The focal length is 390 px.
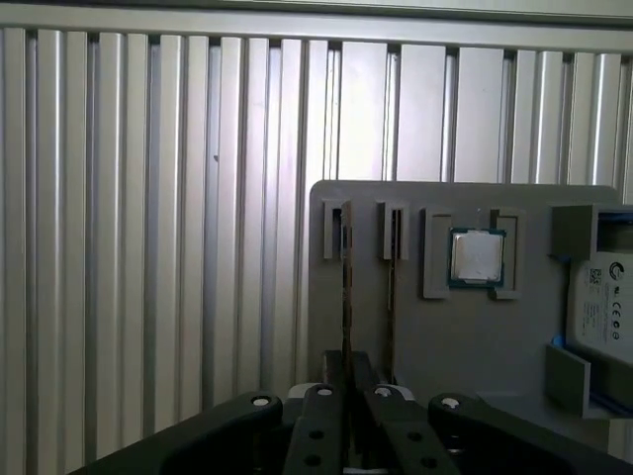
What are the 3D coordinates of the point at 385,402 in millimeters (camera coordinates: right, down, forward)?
(19, 45, 109)

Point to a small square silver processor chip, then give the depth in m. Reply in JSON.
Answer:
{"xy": [477, 258], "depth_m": 0.243}

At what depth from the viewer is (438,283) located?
0.805 feet

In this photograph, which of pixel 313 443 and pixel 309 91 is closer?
pixel 313 443

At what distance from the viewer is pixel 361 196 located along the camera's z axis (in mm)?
249

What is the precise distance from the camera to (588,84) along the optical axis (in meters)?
0.26

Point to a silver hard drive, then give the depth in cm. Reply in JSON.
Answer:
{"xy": [599, 307], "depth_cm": 22.4}

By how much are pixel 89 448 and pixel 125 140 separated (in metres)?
0.21

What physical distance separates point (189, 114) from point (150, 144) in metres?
0.03

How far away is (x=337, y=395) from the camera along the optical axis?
0.11 metres

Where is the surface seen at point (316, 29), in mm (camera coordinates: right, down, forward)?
(0, -139, 254)

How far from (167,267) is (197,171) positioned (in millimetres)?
67

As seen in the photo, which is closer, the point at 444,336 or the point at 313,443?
the point at 313,443

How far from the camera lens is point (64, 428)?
266 millimetres

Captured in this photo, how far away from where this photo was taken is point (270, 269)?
0.863 feet

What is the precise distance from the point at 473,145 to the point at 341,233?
4.23 inches

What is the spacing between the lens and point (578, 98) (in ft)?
0.85

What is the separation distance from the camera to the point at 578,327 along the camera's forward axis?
9.48 inches
